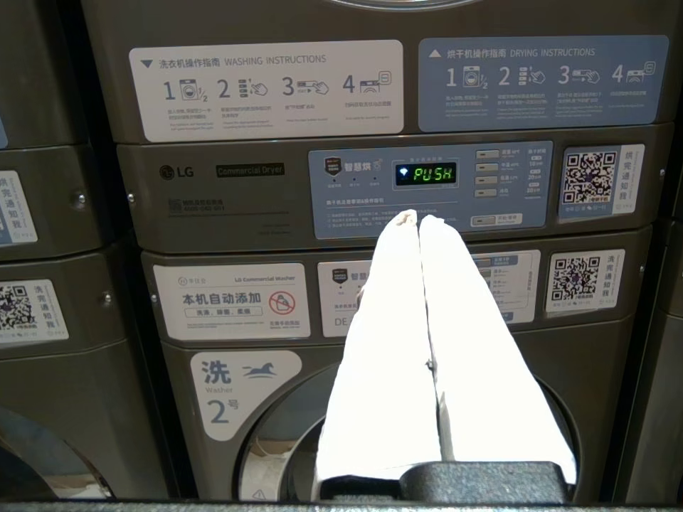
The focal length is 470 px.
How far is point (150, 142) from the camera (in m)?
0.509
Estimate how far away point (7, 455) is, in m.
0.692
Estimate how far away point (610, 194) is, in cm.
57.4
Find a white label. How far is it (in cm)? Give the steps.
Position in the image: (272, 89)
Endpoints: (136, 95), (402, 86)
Size in the image = √((402 - 136)² + (95 - 86)²) = 266 px
Actual size ≈ 27.8 cm
Depth = focal length × actual size / size in the image = 470 × 27.8 / 266 = 49.1 cm
